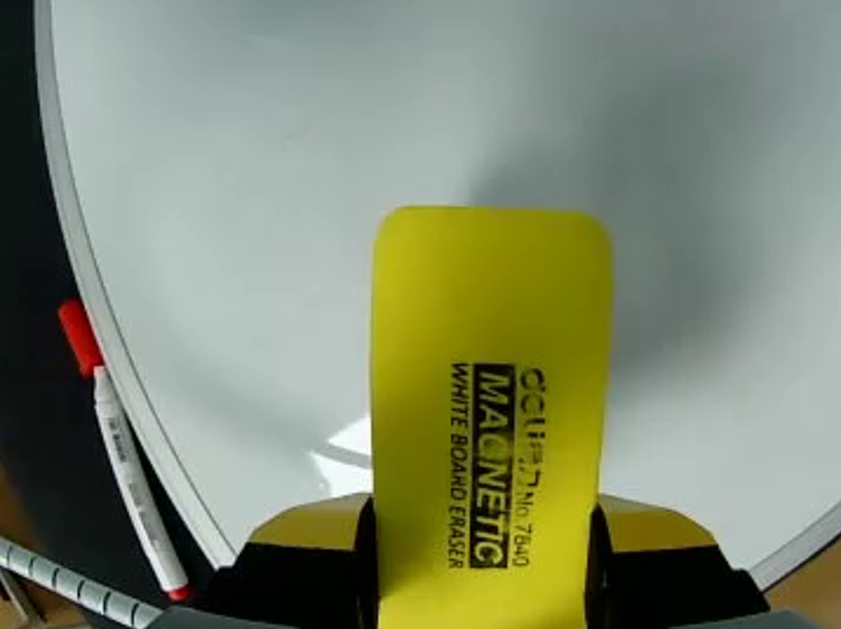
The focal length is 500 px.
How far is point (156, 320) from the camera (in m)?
0.183
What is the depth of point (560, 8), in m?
0.178
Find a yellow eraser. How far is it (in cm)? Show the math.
Pixel: (487, 299)
Opposite edges: (372, 440), (600, 440)
Span in pixels = 600 - 372 = 228 px
Actual span ≈ 4.3 cm
Depth = focal length · actual span / span in pixels = 500 · 4.3 / 228 = 9.4 cm
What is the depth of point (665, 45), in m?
0.176
